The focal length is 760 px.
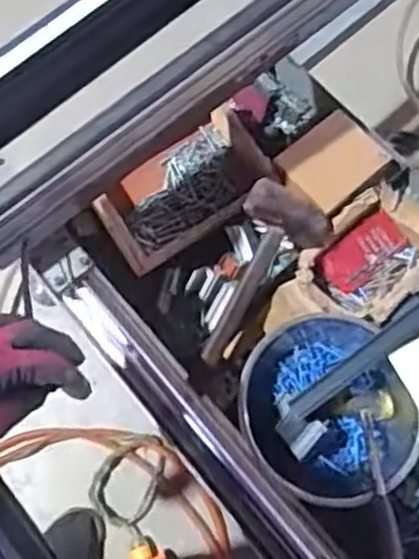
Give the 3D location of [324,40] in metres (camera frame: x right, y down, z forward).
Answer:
(0.201, -0.416, 1.301)

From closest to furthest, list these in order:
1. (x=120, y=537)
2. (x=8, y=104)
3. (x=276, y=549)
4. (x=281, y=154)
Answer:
(x=8, y=104) < (x=276, y=549) < (x=281, y=154) < (x=120, y=537)

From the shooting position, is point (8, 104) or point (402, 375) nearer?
point (8, 104)

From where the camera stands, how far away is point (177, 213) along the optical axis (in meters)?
1.025

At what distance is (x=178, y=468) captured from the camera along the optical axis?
153.6 centimetres

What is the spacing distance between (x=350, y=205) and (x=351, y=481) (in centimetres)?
34.9

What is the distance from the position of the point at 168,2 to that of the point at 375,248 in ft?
1.457

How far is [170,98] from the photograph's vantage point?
773 mm

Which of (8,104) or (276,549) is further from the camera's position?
(276,549)

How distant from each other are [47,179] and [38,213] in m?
0.043

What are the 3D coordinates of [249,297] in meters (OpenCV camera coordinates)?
(0.050, 0.021, 0.958)

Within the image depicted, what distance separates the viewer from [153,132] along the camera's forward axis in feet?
2.632

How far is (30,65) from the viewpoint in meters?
0.697

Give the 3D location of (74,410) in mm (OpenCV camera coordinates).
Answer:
(-269, 258, 1556)

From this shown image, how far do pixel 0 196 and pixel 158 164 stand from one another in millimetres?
337

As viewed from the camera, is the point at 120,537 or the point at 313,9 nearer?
the point at 313,9

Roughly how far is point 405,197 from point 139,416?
2.486 feet

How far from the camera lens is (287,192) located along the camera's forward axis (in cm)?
95.5

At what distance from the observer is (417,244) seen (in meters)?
1.009

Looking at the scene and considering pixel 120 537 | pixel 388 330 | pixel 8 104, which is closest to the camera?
pixel 8 104

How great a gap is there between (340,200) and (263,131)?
196mm

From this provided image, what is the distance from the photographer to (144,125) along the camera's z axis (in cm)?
77.6

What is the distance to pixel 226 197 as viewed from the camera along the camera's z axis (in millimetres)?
1024
